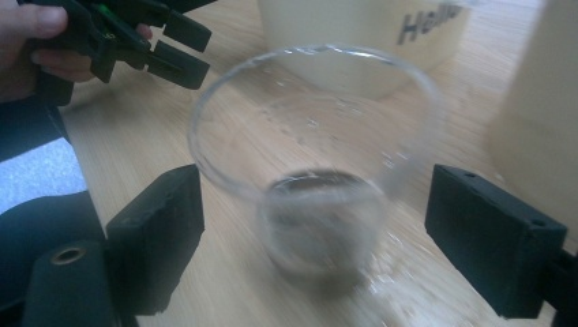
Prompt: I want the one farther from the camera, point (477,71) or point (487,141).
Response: Point (477,71)

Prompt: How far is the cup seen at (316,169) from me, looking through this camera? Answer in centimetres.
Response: About 19.4 cm

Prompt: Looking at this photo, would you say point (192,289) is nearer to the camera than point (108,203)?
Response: Yes

